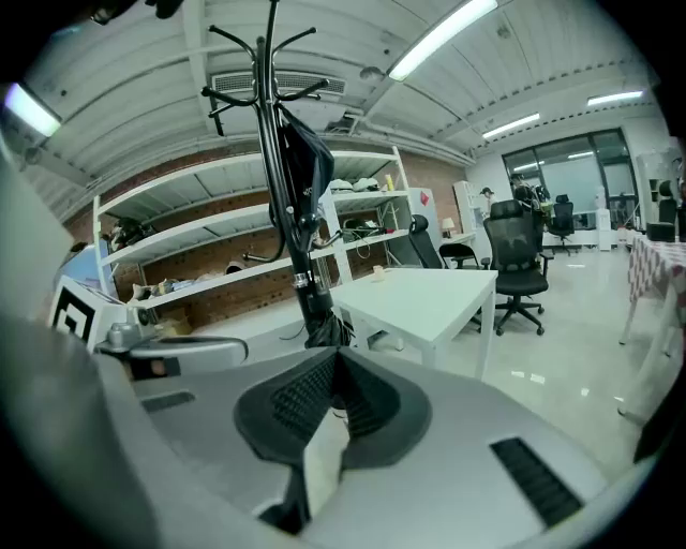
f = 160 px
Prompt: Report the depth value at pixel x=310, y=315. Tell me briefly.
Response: About 0.286 metres.

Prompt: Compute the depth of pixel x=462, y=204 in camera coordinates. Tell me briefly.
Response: Somewhere near 3.175 metres.

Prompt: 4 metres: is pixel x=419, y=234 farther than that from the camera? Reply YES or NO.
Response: NO

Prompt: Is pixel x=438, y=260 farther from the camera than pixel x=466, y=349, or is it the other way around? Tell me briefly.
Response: I think pixel x=438, y=260.

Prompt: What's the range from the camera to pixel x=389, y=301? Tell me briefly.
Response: I'd estimate 0.654 metres.

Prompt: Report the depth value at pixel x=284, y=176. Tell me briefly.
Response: Around 0.255 metres.

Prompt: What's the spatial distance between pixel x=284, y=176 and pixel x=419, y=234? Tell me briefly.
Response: The distance is about 1.583 metres.

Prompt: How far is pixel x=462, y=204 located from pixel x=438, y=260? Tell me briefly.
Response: roughly 2.852 metres

